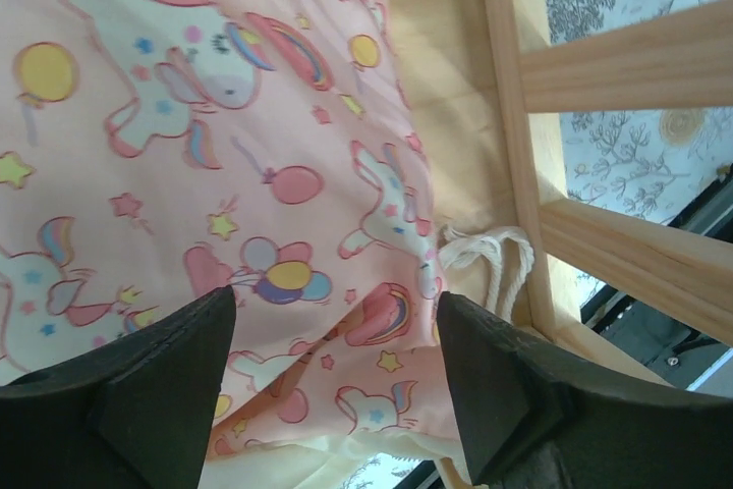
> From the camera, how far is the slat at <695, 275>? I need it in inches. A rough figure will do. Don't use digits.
five inches
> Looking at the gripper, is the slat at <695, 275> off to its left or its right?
right
